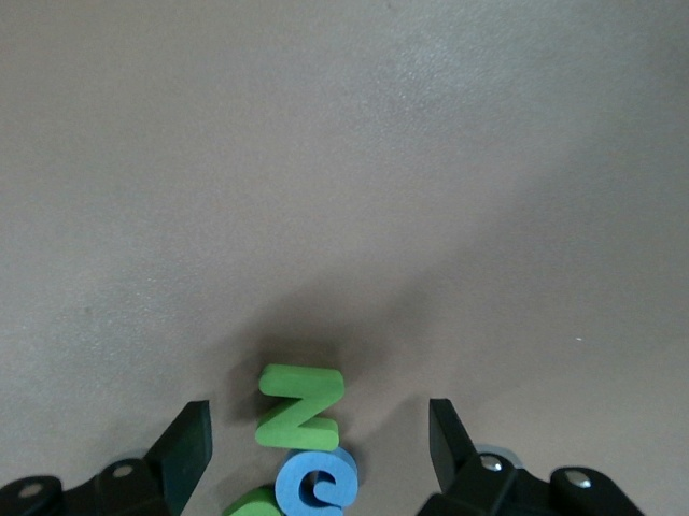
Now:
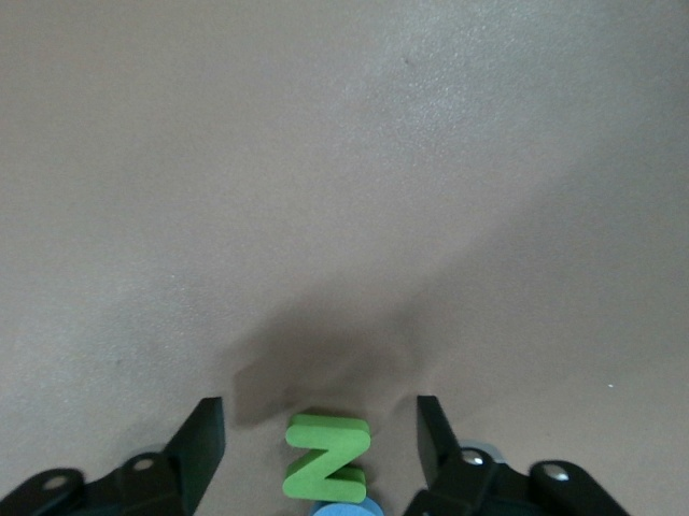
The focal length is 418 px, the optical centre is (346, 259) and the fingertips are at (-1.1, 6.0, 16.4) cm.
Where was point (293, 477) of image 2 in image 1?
[266, 426]
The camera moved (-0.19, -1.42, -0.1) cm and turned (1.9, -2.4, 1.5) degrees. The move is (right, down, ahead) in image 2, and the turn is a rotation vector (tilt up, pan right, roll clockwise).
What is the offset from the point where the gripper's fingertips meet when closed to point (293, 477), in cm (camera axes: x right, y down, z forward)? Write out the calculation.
Match in image 1: (266, 426)
Lens distortion: small
Corrected for the turn = (266, 426) rotated by (-1.9, 2.4, -1.5) degrees = (288, 443)
Parallax in y = 443 - 477 = -34 px
Pixels from centre = 443 - 259 = 184 px
Depth = (focal length * move down - pixels from centre * move ahead) / parallax = (418 * (-1.42) - 184 * (-0.1)) / (-34) = (-593.56 - (-18.4)) / (-34) = -575.16 / (-34) = 16.9 cm
Right of the camera = (x - centre x) * depth / focal length = (293 - 346) * 16.9 / 418 = -2.1 cm
Down from the camera = (y - centre y) * depth / focal length = (477 - 259) * 16.9 / 418 = 8.8 cm
Offset = (right, down, depth) - fingertips = (-2.1, 8.8, 16.9) - (-1.1, 6.0, 16.4) = (-1.0, 2.8, 0.5) cm
Is that point where the fingertips would close? no
